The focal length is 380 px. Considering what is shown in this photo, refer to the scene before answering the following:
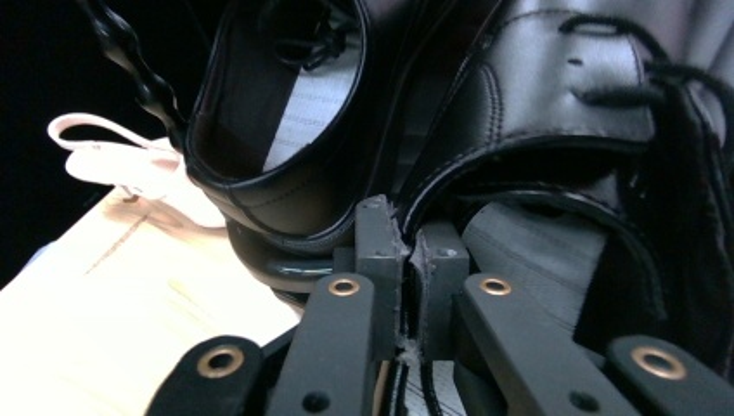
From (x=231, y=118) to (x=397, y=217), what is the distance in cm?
12.8

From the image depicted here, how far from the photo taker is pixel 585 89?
0.084m

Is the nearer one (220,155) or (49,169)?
(220,155)

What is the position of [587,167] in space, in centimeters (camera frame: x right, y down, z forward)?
(5.1, -1.0, 8.6)

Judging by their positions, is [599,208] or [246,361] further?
[599,208]

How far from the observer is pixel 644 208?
8.7 cm

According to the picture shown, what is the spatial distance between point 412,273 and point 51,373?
38.1 cm

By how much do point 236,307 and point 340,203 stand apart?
195mm

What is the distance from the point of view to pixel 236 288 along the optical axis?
0.339 metres

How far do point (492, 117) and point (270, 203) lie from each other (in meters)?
0.097

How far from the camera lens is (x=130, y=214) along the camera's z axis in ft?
1.364

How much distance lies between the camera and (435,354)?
83 millimetres

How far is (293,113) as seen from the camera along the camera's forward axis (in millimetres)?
213

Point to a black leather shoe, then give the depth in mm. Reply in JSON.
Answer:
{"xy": [521, 130], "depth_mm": 81}

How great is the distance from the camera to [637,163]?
0.086 metres

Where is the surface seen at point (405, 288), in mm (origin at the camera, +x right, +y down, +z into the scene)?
(10, 19, 90)

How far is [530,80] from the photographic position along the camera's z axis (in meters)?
0.087

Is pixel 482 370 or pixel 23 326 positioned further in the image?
pixel 23 326
